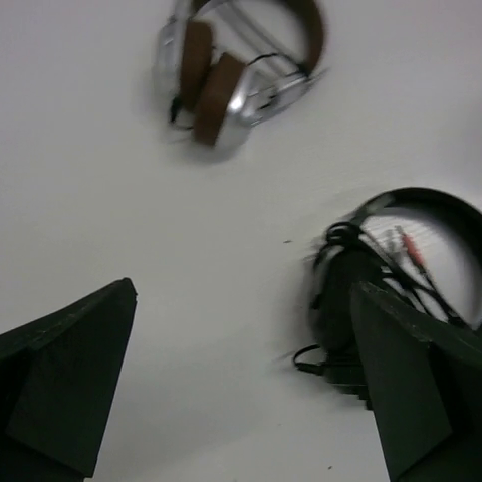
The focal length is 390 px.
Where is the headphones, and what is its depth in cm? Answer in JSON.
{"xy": [229, 97], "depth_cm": 31.4}
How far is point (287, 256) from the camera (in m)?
0.366
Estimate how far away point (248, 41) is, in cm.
40.1
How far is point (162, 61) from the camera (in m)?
0.347
